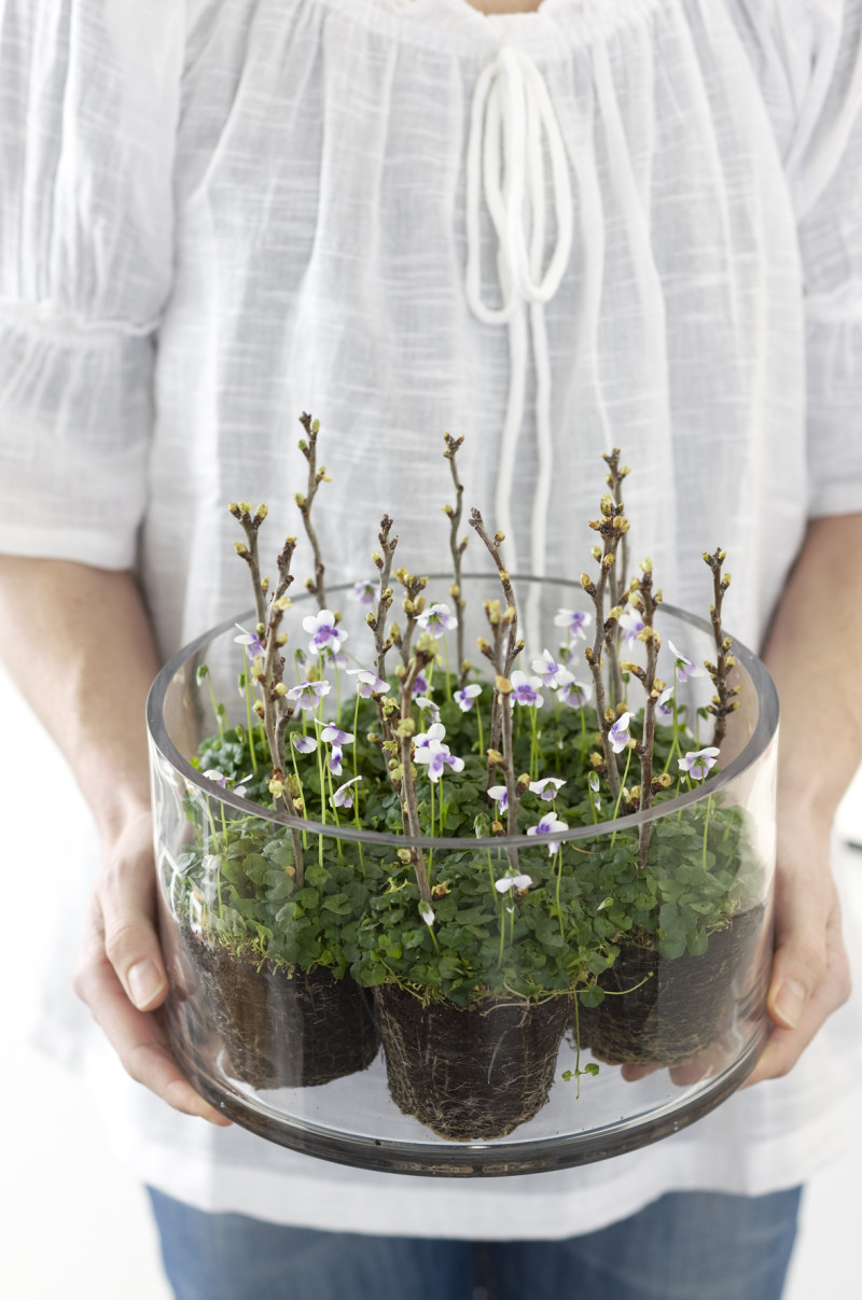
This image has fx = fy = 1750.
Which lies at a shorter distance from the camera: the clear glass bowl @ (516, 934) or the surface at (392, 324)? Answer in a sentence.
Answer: When the clear glass bowl @ (516, 934) and the surface at (392, 324) are compared by distance to the camera, the closer is the clear glass bowl @ (516, 934).
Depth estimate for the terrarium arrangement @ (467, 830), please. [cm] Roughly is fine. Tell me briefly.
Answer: The terrarium arrangement @ (467, 830) sits 82 cm from the camera.
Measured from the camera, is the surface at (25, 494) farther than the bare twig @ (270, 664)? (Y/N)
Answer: Y
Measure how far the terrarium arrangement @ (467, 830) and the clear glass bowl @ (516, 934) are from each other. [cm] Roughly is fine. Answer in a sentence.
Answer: The 3D distance between the terrarium arrangement @ (467, 830) and the clear glass bowl @ (516, 934) comes to 8 cm.
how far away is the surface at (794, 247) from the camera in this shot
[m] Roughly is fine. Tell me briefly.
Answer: The surface at (794, 247) is at a depth of 1.07 m.
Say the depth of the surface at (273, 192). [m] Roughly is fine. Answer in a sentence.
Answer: Along the camera's viewing axis, the surface at (273, 192) is 1.02 m out.
